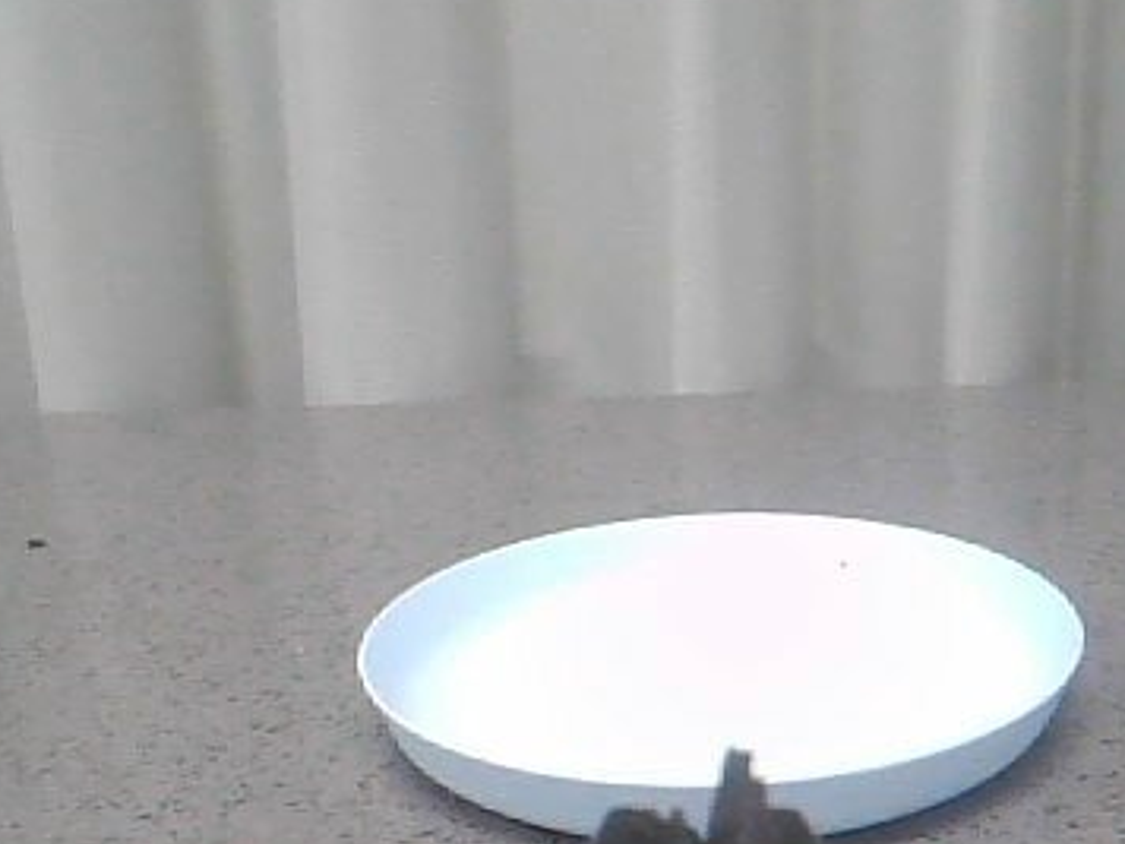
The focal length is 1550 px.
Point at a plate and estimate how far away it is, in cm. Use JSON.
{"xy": [570, 674], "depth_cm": 42.8}
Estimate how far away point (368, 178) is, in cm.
71.5
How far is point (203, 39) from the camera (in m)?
0.721
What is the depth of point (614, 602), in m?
0.473
